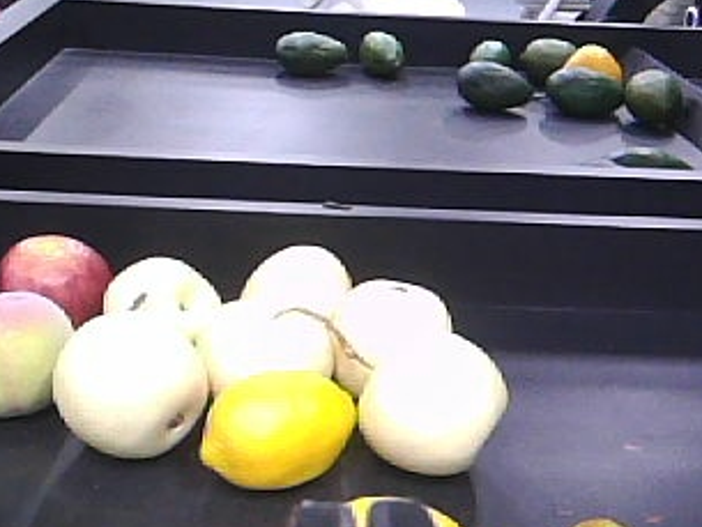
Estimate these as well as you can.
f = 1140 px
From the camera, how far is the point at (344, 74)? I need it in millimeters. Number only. 1549
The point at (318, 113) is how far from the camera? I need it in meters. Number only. 1.352
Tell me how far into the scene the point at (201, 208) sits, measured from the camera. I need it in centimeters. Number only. 84.8
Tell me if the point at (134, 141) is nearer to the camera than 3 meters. Yep
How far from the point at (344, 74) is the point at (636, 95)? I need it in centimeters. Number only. 39.8
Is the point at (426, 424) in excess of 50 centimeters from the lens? Yep
